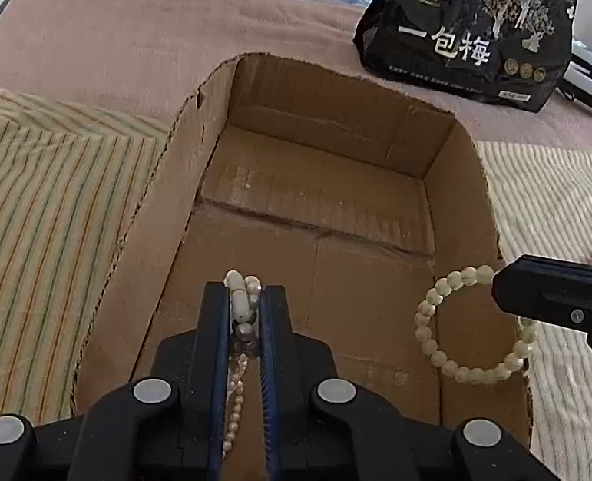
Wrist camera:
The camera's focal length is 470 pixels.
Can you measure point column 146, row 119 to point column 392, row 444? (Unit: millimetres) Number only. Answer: 304
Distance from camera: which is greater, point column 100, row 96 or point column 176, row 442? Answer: point column 100, row 96
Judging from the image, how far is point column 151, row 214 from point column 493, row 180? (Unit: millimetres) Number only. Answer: 292
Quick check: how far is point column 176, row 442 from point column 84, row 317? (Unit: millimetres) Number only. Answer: 170
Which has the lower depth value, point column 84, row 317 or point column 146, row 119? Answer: point column 84, row 317
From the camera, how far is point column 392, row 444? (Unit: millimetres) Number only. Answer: 70
